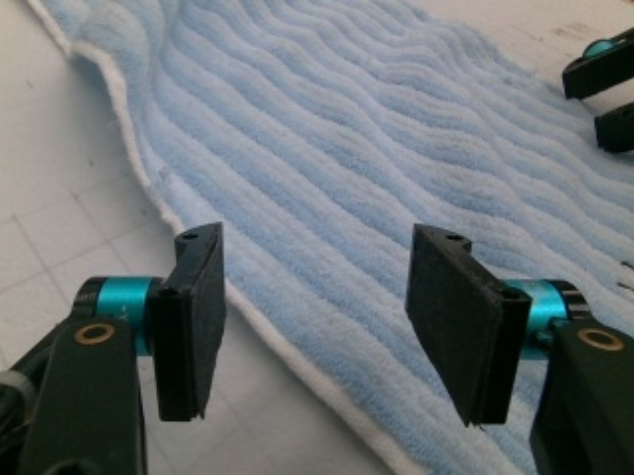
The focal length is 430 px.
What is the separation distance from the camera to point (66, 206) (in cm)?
13.8

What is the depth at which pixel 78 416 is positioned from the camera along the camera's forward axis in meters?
0.047

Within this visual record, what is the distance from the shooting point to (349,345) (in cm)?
13.3

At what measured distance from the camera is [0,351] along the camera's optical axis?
0.105 m

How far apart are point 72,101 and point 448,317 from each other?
0.171m

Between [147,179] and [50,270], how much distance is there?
0.045m

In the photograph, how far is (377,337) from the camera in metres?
0.137

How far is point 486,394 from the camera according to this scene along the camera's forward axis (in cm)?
7.5

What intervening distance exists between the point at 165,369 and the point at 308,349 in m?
0.065

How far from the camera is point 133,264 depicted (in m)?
0.131

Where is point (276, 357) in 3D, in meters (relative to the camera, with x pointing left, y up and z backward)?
(0.012, -0.035, -0.125)

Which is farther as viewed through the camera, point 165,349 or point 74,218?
point 74,218

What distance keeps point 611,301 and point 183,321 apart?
6.58 inches

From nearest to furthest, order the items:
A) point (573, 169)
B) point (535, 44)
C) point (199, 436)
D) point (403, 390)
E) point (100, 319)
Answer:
point (100, 319) < point (199, 436) < point (403, 390) < point (573, 169) < point (535, 44)

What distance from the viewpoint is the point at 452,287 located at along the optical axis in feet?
0.285

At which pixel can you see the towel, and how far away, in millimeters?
(371,149), 191 millimeters

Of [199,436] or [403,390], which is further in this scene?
[403,390]

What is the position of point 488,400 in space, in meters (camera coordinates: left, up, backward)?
(-0.029, -0.028, -0.076)
